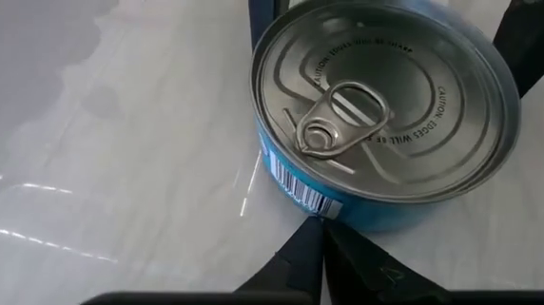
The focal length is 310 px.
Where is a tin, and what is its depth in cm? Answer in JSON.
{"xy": [384, 93], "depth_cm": 9.4}
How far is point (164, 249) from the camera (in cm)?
11.3
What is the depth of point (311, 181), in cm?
8.6
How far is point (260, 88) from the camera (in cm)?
9.6
